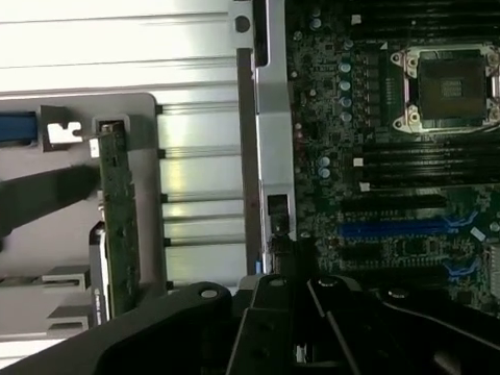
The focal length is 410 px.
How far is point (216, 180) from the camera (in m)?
0.367
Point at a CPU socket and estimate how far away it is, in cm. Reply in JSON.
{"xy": [451, 80], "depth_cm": 34.6}
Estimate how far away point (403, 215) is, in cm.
34.9
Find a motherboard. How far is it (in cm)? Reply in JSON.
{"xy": [449, 111], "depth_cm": 34.7}
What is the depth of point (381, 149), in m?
0.346
